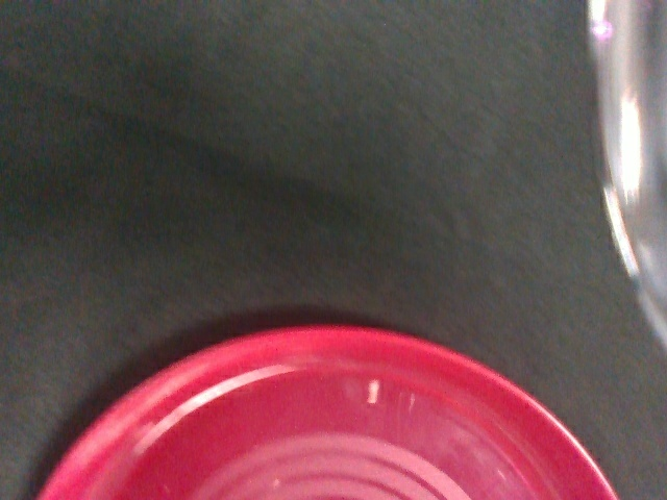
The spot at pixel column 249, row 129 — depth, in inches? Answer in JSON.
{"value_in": 8.0}
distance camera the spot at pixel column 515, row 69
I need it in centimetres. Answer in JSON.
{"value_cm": 20.1}
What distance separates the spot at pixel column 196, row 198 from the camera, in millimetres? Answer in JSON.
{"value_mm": 203}
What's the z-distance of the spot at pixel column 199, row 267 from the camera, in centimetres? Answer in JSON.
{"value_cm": 20.3}
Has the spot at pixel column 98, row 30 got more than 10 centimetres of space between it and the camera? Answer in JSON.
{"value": true}
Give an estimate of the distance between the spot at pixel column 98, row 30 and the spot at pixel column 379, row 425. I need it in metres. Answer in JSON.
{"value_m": 0.153}
